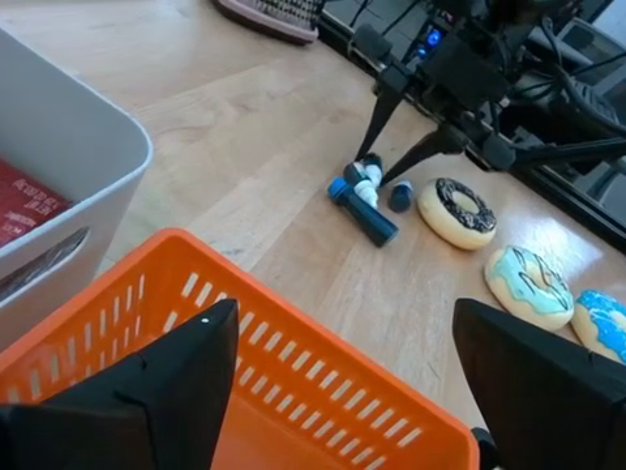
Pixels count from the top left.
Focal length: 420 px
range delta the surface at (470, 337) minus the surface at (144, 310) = -7.7 centimetres
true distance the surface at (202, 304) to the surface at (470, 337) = 11.7 centimetres
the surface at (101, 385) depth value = 6.2 centimetres
